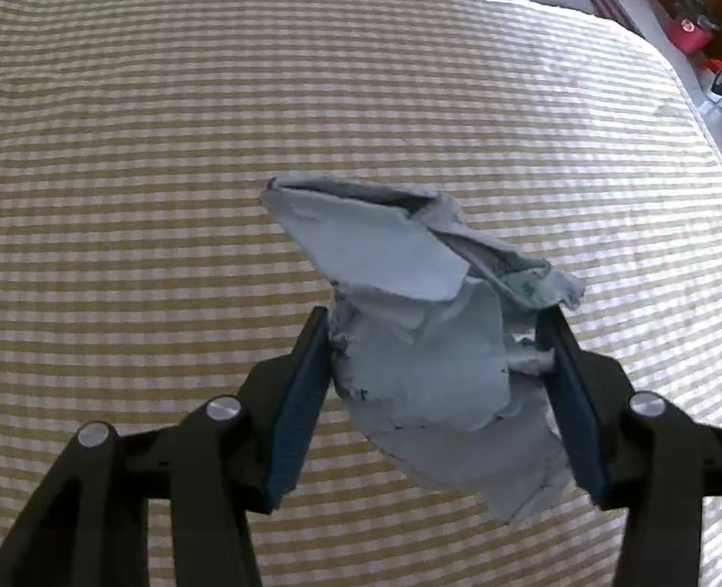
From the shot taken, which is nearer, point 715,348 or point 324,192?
point 324,192

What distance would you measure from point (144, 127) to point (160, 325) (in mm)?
111

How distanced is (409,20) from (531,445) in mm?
296

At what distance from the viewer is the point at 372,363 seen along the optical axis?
0.347 ft

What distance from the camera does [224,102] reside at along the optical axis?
24.3 cm

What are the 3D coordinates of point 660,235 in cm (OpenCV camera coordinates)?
(19.9, -3.2, 26.7)

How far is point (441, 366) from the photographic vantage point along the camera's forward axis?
0.330 ft

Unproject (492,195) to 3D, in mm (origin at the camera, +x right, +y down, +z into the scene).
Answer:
(74, -55, 253)

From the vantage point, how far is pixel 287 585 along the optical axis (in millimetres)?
174

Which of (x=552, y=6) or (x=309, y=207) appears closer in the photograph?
(x=309, y=207)

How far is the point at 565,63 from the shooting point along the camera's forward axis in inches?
12.10

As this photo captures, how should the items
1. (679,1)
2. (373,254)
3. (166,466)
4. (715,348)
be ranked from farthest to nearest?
(679,1) > (715,348) > (373,254) > (166,466)

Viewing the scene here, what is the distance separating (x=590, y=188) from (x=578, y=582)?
238 mm

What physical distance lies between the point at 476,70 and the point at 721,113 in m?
2.075

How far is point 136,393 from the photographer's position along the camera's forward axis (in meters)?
0.190

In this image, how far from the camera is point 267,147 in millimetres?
239

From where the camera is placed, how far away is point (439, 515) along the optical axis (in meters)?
0.194

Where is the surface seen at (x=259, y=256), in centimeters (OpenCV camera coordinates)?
(-4.8, -1.6, 22.0)

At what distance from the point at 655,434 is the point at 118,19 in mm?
350

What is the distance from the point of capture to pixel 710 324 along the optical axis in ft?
0.822

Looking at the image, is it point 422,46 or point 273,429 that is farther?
point 422,46

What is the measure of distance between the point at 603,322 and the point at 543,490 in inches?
6.20

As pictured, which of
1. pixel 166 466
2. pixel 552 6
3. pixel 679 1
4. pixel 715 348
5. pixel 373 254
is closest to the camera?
pixel 166 466
